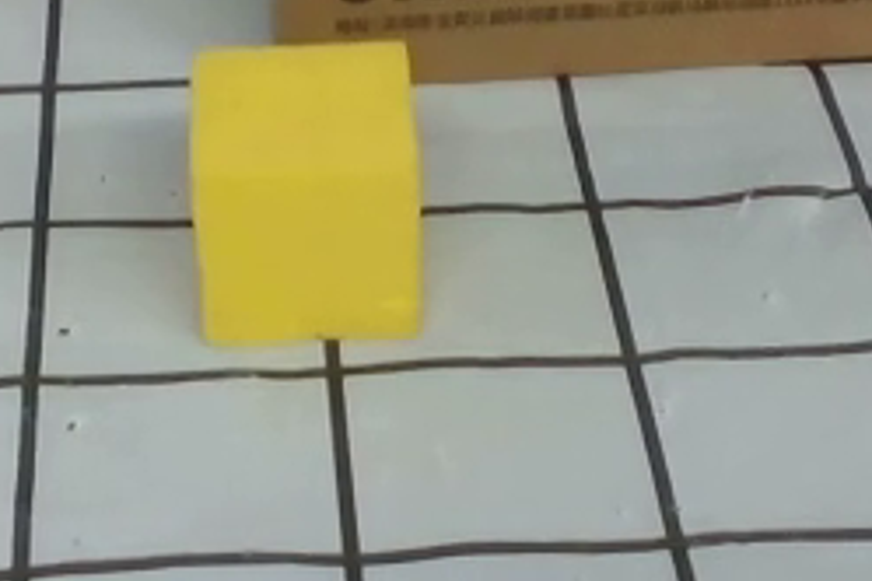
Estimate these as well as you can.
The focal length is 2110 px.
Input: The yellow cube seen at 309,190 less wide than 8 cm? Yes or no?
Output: Yes
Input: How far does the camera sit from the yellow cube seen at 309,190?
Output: 12.9 in
